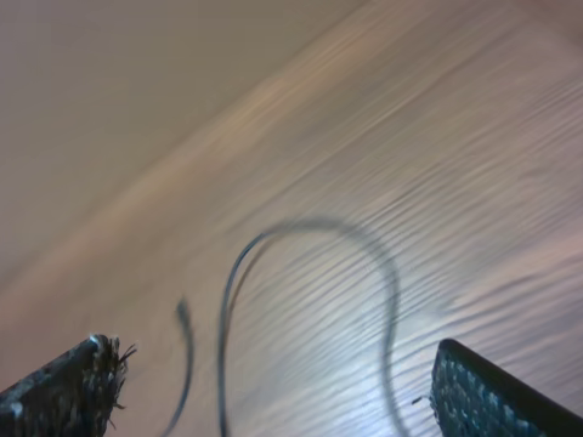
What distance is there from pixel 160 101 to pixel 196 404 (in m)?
0.373

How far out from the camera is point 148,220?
54.7 centimetres

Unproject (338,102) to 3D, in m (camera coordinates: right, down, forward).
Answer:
(0.058, -0.145, 0.494)

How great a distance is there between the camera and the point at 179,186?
54.6 cm

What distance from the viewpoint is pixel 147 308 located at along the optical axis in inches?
19.48

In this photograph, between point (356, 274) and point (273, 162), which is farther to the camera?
point (273, 162)

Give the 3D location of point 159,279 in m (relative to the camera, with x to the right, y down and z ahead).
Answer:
(-0.170, 0.079, 0.503)

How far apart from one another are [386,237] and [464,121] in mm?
150

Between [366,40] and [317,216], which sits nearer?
[317,216]

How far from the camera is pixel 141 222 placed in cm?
55.0

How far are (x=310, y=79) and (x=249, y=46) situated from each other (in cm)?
8.9

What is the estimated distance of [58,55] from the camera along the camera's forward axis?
0.410 metres

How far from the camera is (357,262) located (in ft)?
1.359

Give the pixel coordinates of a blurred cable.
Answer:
(316, 228)

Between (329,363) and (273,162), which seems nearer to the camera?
(329,363)

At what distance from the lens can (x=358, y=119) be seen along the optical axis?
1.556ft

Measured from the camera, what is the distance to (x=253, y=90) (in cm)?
55.7

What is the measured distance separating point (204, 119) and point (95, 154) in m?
0.157
